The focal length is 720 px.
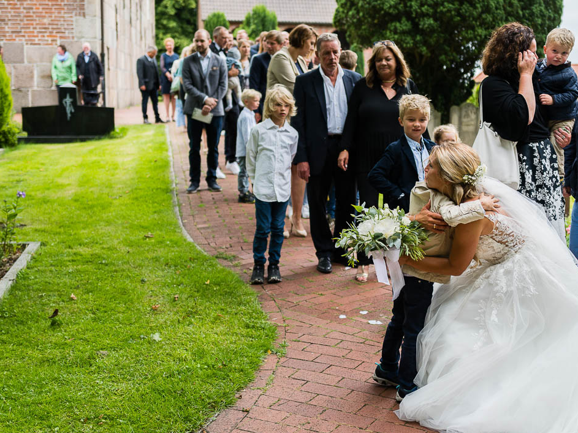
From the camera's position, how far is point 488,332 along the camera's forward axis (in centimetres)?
413

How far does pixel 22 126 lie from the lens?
1703 cm

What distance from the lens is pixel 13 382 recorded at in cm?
459

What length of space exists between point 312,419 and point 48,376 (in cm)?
173

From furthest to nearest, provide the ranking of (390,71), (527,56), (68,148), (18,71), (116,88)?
(116,88) → (18,71) → (68,148) → (390,71) → (527,56)

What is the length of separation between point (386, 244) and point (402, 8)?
16.7 m

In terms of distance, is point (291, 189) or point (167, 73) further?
point (167, 73)

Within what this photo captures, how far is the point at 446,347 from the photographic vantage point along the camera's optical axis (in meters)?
4.17

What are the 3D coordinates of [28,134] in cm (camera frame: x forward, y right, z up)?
(1654, -591, 187)

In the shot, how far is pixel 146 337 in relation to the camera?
17.5 feet

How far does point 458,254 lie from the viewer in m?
4.09

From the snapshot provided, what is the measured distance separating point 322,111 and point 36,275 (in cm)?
314

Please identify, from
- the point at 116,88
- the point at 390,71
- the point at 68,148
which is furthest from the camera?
the point at 116,88

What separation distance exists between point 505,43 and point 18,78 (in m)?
17.0

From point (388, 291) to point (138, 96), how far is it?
26790 mm

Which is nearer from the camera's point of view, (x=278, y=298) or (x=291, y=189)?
(x=278, y=298)

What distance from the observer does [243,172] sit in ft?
34.6

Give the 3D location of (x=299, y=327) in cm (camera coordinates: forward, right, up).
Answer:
(569, 8, -87)

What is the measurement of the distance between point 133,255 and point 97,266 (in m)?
0.49

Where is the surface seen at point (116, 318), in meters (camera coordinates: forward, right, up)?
(5.76, -1.35, -0.79)

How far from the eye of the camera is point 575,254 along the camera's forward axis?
5679mm

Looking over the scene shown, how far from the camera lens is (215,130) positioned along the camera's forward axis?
35.0ft
